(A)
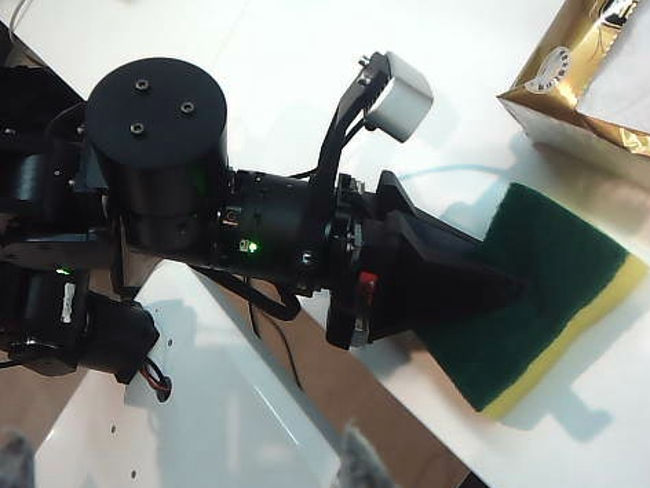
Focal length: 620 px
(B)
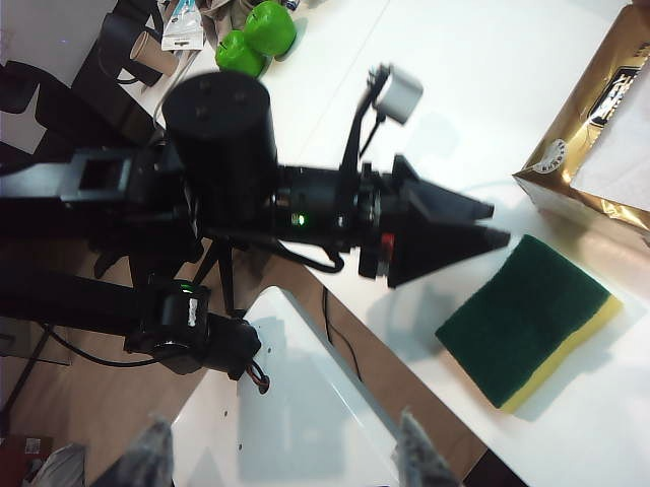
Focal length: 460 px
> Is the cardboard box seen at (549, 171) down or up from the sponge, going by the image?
Up.
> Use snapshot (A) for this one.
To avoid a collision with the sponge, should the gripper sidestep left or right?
Left.
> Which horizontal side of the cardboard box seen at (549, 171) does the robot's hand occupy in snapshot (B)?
Left.
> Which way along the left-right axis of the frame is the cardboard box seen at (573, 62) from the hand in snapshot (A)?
Right.
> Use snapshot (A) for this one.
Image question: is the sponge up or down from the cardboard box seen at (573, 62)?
Down.
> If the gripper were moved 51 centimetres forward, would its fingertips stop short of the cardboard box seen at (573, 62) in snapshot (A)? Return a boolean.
False
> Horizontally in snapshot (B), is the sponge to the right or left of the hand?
Right.
